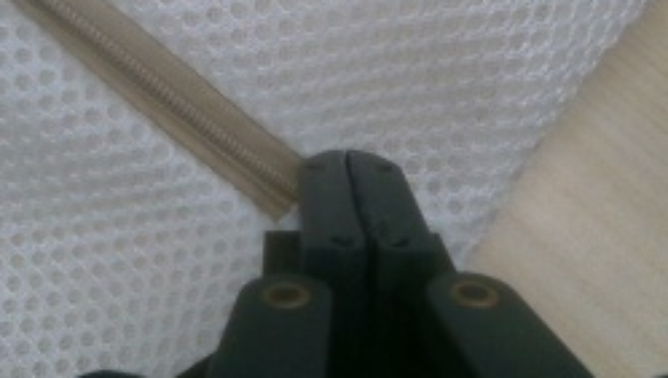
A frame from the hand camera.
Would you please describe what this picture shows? A dark gripper with its two fingers together is positioned over a white mesh fabric item with a tan zipper, which lies on a light wood-like surface.
Please estimate how far the zipper at (114, 44) lies from the spot at (135, 360). Use mm. roughly 56 millimeters
If I'm looking through this camera, how far away is the spot at (277, 189), in mm? roughly 100 millimeters
From the camera, how far is the spot at (135, 360), in mm? roughly 93 millimeters
Tell me how far into the scene the zipper at (114, 44) sits, measured from the camera. Use mm. roughly 103 millimeters
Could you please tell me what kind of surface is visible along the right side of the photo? It is a light, wood-like surface with a fine grain.
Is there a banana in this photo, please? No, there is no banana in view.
